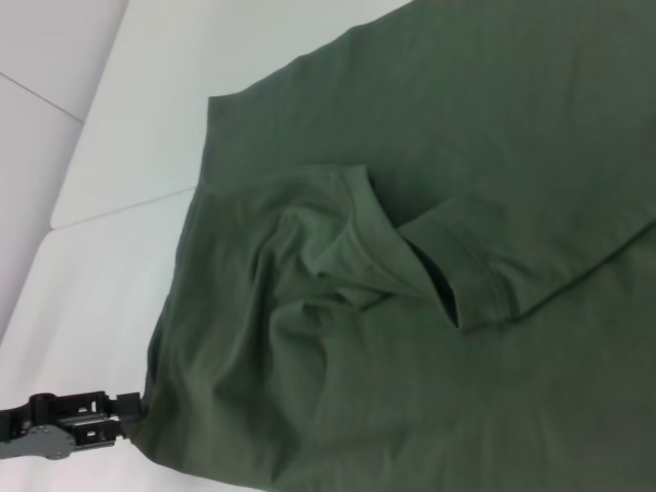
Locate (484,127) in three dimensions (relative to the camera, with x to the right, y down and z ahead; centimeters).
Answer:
(10.1, -8.1, 42.0)

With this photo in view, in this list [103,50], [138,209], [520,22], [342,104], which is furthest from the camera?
[103,50]

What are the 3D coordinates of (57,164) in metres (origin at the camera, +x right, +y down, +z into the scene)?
(-0.426, -0.129, 0.968)

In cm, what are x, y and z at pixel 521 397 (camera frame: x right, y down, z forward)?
(9.8, 7.8, 32.6)

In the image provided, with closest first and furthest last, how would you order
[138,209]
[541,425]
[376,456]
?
[541,425], [376,456], [138,209]

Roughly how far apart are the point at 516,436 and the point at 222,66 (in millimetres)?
565

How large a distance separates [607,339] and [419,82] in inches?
10.08

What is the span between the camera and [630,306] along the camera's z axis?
304mm

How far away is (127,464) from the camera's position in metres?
0.548

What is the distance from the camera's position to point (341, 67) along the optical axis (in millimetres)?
563

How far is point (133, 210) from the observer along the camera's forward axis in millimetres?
743

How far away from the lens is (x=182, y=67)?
2.665 ft

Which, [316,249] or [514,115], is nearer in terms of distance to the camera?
[514,115]

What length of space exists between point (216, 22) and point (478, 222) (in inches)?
22.07

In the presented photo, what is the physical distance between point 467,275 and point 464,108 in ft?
0.479

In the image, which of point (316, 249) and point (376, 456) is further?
point (316, 249)

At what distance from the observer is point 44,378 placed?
72.7cm

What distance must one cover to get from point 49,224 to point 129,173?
0.224 m

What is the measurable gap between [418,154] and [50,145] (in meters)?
0.719

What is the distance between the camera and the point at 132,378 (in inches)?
23.56

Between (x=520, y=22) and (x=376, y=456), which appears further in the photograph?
(x=520, y=22)

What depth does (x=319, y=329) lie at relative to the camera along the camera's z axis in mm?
451

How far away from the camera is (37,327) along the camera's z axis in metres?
0.799
